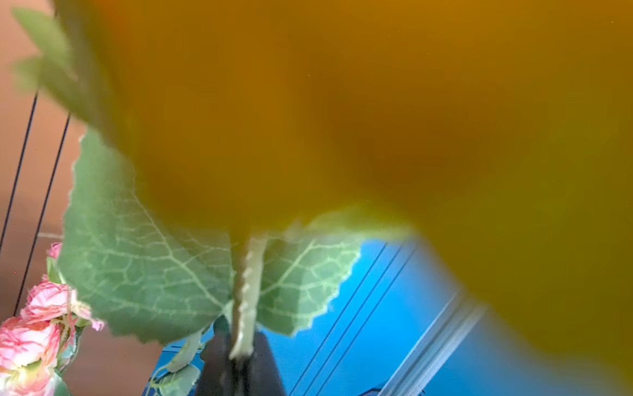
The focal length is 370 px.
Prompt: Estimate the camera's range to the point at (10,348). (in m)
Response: Approximately 0.267 m

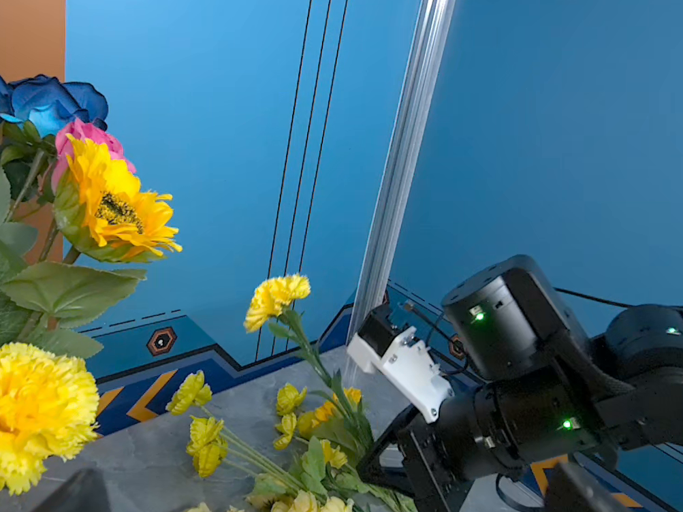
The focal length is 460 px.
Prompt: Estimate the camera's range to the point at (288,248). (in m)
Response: Approximately 0.798 m

